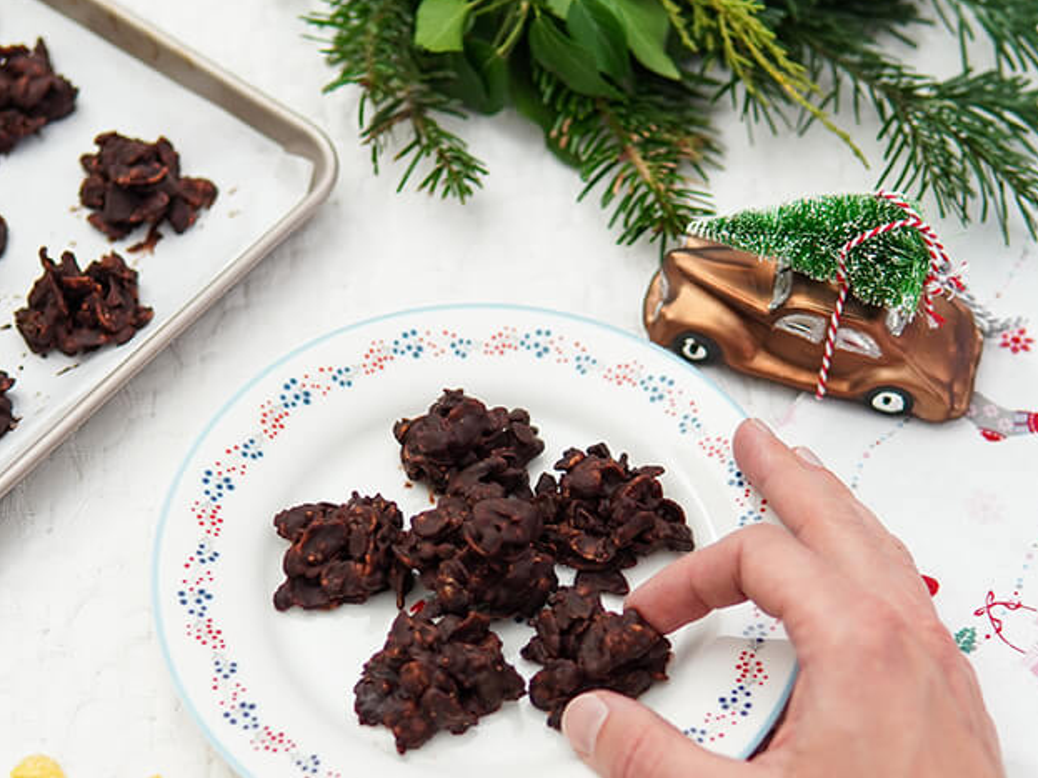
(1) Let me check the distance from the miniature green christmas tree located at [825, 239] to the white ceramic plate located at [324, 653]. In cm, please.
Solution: 21 cm.
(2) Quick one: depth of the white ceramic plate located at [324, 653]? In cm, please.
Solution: 54 cm.
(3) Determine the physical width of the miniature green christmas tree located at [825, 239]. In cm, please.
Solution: 3 cm.
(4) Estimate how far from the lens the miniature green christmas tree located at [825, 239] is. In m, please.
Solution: 0.55 m.
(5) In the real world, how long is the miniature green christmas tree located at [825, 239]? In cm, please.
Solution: 8 cm.
